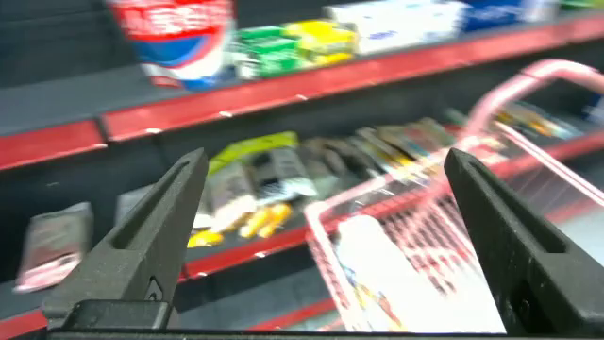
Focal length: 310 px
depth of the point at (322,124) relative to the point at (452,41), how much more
~38.3 cm
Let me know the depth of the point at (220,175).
~85.4 cm
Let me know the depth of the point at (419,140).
~94.9 cm
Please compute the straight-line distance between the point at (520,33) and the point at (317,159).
~52.9 cm
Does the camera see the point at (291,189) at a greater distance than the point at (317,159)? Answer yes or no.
No
